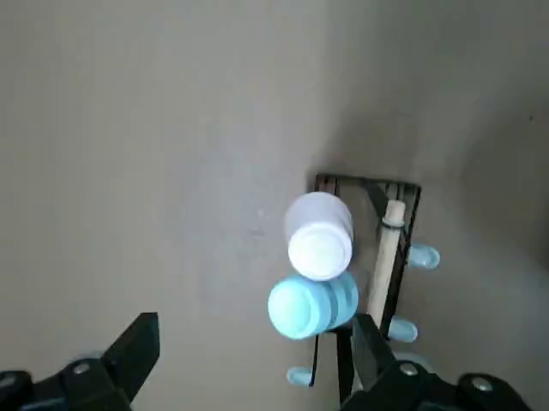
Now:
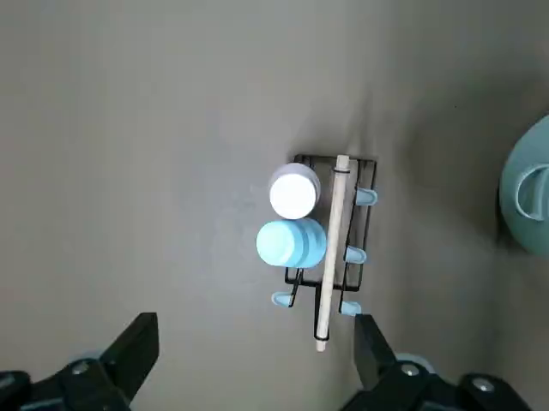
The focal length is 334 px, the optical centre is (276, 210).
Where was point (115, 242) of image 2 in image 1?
[96, 272]
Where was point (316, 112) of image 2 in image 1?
[346, 122]
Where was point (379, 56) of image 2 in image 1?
[432, 49]
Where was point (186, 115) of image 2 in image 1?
[179, 121]
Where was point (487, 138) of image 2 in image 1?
out of view
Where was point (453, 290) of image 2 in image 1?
[506, 343]
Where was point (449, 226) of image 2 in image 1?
[508, 268]
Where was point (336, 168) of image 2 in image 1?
[385, 220]
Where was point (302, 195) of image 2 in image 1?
[333, 253]
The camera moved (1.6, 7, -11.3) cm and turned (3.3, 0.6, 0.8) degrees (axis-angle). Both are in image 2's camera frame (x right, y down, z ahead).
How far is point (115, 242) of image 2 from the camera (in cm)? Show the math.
Match in image 1: (96, 272)
Lens distortion: small
Without the rotation = (96, 272) rotated by (-3.3, -0.6, -0.8) degrees = (90, 295)
Disparity in y = 295 - 242 = 53 px
Pixels from centre = 295 - 210 = 85 px
Depth = (focal length × move down - pixels from centre × move ahead) / disparity = (334 × 7 - 85 × (-11.3)) / 53 = (2338 - (-960.5)) / 53 = 3298.5 / 53 = 62.2 cm
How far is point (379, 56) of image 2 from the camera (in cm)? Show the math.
Match in image 1: (432, 49)
Lens distortion: small
Without the rotation = (432, 49) rotated by (-3.3, -0.6, -0.8) degrees = (422, 71)
Disparity in x = 422 - 379 = 43 px
Pixels from centre = 422 - 276 = 146 px
Depth = (focal length × move right - pixels from centre × move ahead) / disparity = (334 × 1.6 - 146 × (-11.3)) / 43 = (534.4 - (-1649.8)) / 43 = 2184.2 / 43 = 50.8 cm
